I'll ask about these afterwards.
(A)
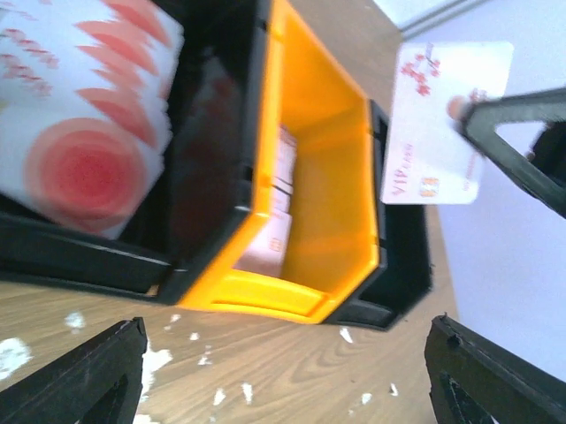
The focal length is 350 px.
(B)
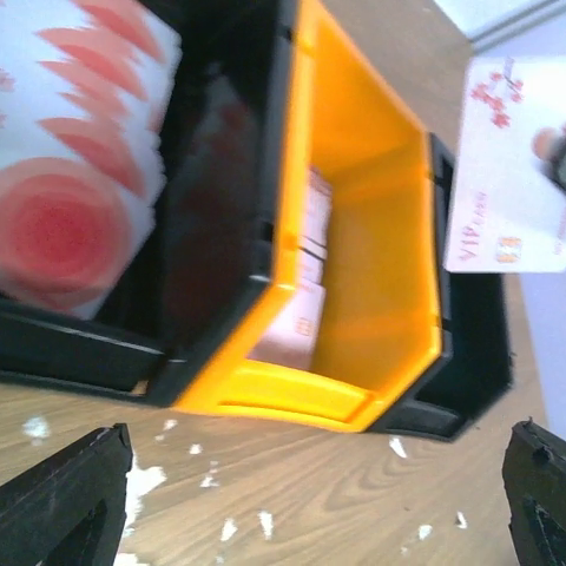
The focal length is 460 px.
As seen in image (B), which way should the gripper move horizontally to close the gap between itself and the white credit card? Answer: right
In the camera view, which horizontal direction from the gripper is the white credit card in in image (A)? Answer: right
